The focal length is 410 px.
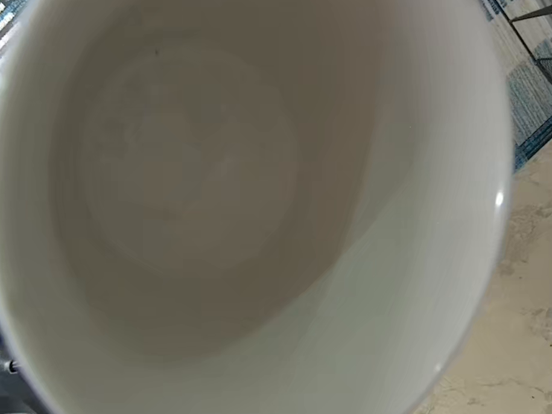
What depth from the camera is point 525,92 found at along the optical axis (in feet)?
2.167

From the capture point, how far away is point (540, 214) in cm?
51.9

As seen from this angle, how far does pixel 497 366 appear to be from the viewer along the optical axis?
0.417 m

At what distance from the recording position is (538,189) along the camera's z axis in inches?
21.85

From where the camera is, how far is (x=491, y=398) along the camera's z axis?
0.398m

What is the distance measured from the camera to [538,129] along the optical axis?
67.8 cm

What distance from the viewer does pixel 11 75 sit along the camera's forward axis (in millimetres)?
51
